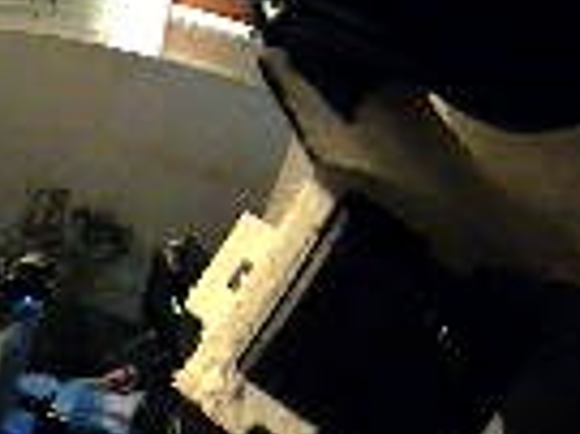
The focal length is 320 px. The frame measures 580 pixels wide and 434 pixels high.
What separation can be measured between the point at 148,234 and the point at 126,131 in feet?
2.307

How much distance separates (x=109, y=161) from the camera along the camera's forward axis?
1.703 metres

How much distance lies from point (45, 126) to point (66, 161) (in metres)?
0.250

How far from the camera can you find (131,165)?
1.749m

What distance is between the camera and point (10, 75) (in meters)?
1.297

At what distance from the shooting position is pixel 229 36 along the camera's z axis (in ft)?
12.133

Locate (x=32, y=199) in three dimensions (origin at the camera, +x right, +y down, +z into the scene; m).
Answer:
(-1.581, -0.148, 1.605)

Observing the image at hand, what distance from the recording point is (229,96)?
1.724m

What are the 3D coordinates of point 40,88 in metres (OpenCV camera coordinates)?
(-1.308, -0.784, 1.392)

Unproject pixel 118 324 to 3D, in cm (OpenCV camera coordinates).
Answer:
(-129.4, 84.9, 219.5)

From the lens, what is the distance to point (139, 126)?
1.663 metres

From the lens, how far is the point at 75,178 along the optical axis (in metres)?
1.686

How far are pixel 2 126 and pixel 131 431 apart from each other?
187.2cm

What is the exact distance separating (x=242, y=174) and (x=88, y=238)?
1131mm

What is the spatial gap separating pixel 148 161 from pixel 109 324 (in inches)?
53.41

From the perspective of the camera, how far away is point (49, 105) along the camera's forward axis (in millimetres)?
1449

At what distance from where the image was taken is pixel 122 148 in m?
1.690

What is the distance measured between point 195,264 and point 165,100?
3.551 ft
